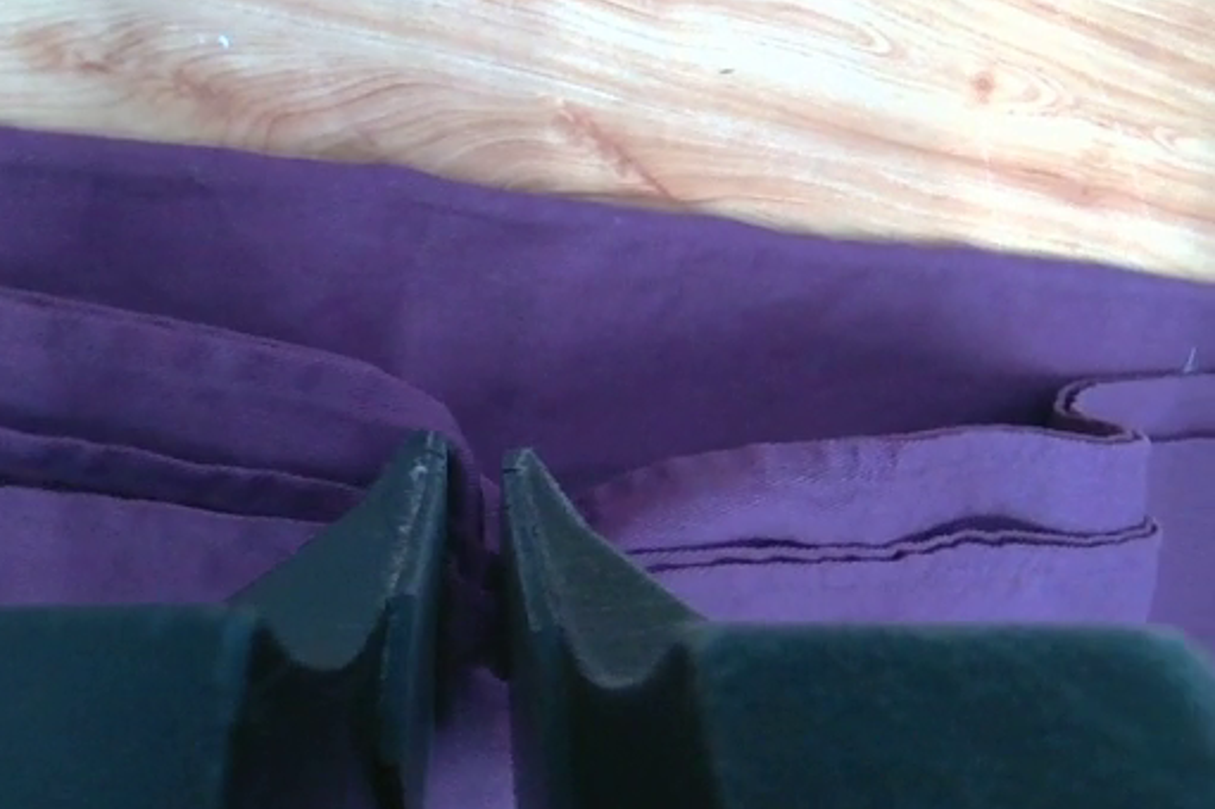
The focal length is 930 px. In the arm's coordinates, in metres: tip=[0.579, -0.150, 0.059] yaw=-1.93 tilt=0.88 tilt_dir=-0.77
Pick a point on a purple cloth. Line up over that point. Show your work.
Purple cloth: pixel (15, 365)
Where the gripper would land: (400, 424)
Gap right in the image ≈ -0.067 m
Gap up in the image ≈ 0.013 m
Image right, in the arm's axes = (cos(yaw), sin(yaw)) = (cos(-1.93), sin(-1.93)) = (-0.352, -0.936)
Image up, in the arm's axes = (-sin(yaw), cos(yaw)) = (0.936, -0.352)
Move = gap right * image right + gap up * image up = -0.067 * (-0.352, -0.936) + 0.013 * (0.936, -0.352) = (0.036, 0.058) m
New position = tip + move = (0.579, -0.150) + (0.036, 0.058) = (0.615, -0.092) m
Distance to move = sqrt(0.036^2 + 0.058^2) = 0.068 m
Lined up to begin with (within 0.02 m)? 0.068 >= 0.02, so no
